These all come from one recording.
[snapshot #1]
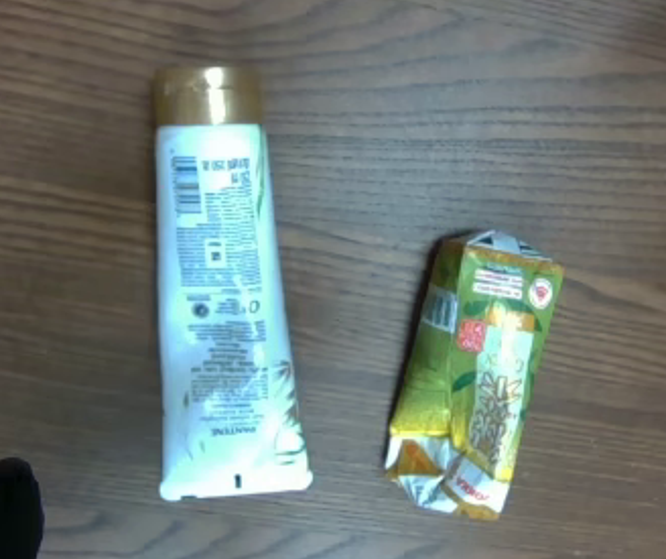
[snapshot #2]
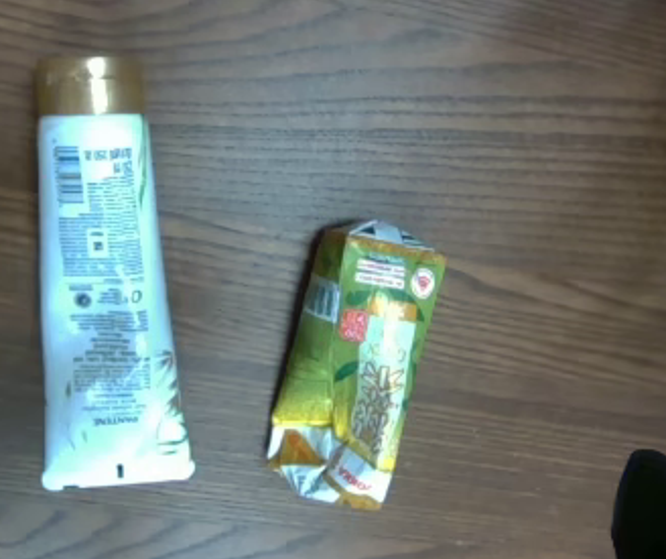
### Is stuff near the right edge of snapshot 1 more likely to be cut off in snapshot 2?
no

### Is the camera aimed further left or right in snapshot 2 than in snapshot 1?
right

